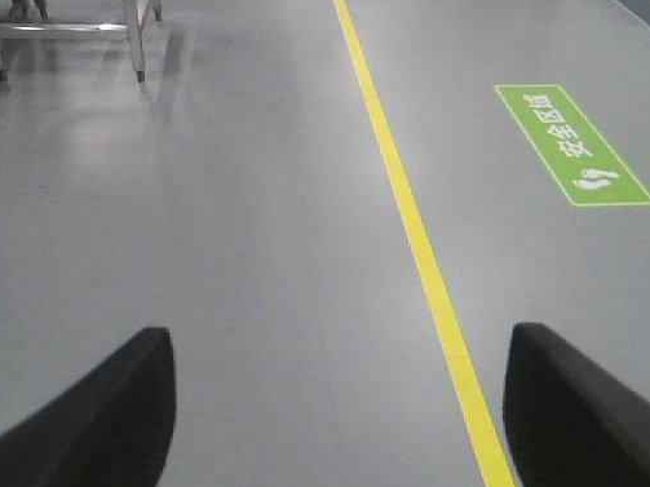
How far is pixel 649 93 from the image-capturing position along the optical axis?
7.935 ft

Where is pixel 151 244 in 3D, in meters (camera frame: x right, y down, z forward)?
(-0.434, 0.002, 1.622)

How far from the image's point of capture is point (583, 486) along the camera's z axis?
91mm

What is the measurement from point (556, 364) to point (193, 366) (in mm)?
1300

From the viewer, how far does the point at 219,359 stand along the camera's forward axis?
1.356 meters

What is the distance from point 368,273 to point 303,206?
310 millimetres

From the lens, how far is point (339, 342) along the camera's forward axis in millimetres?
1404

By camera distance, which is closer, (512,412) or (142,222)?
(512,412)

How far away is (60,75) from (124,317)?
1.247 m

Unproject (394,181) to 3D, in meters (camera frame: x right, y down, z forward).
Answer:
(0.207, -0.185, 1.882)

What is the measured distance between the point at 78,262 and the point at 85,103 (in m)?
0.797

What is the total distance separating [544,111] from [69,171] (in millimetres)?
1601

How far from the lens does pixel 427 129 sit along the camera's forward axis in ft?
6.960

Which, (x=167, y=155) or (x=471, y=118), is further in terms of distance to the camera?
(x=471, y=118)

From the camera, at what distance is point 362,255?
1625 mm

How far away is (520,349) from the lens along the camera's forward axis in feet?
0.370

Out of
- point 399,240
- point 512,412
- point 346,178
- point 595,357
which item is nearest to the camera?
point 512,412

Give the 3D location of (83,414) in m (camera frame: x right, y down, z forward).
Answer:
(-0.032, 0.022, 0.087)

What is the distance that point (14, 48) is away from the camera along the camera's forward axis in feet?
8.004

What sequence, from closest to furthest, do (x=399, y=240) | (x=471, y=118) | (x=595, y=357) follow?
(x=595, y=357) < (x=399, y=240) < (x=471, y=118)

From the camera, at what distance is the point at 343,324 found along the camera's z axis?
1.444m

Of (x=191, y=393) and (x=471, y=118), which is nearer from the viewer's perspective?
(x=191, y=393)

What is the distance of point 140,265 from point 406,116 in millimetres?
1069
